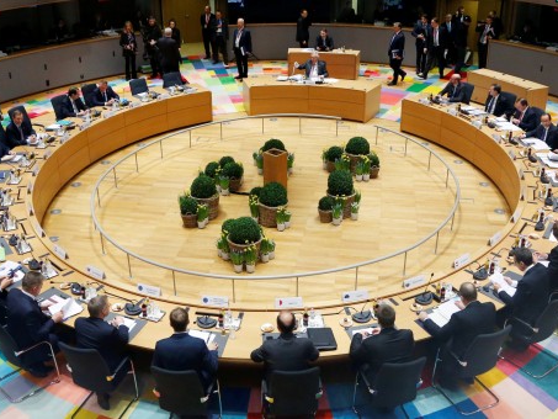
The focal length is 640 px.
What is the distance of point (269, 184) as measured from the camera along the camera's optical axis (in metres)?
11.9

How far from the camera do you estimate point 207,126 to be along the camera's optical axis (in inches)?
650

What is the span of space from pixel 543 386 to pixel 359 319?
2487 mm

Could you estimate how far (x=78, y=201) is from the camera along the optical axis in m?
13.1

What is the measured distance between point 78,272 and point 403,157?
346 inches

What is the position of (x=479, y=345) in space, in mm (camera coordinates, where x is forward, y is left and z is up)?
(7056, -2192, -1486)

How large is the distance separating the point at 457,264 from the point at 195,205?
5099 millimetres

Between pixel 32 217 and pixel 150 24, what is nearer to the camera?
pixel 32 217

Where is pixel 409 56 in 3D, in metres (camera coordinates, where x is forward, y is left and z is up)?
(22.62, -4.58, 5.38)

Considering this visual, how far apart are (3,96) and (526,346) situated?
53.1 ft

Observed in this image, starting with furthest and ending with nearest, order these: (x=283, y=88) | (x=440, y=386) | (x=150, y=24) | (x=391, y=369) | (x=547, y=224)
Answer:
1. (x=150, y=24)
2. (x=283, y=88)
3. (x=547, y=224)
4. (x=440, y=386)
5. (x=391, y=369)

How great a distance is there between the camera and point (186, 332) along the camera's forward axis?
278 inches

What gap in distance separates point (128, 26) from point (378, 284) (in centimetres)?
1352

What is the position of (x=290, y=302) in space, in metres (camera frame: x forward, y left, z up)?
(7.86, -0.13, -1.14)

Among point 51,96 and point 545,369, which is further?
point 51,96

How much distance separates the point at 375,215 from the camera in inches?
491

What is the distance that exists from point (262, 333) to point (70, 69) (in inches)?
621

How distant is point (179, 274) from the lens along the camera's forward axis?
10750mm

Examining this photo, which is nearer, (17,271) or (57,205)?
(17,271)

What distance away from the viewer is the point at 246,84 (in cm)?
1763

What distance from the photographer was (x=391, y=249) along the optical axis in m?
11.3

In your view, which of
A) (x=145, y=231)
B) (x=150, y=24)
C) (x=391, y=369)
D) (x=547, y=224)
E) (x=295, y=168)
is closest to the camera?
(x=391, y=369)

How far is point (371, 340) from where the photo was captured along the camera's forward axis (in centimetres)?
687
